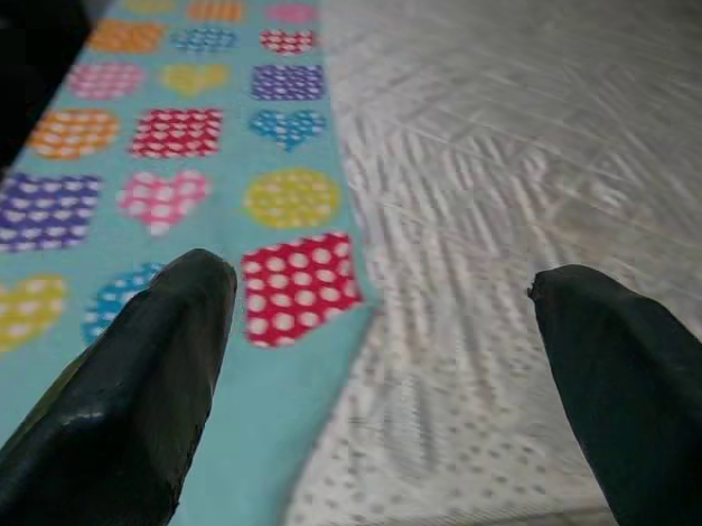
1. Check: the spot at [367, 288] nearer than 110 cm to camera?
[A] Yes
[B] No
[A]
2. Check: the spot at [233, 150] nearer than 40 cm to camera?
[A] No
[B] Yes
[A]
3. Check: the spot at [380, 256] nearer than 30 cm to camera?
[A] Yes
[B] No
[B]
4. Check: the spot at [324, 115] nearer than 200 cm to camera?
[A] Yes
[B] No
[A]
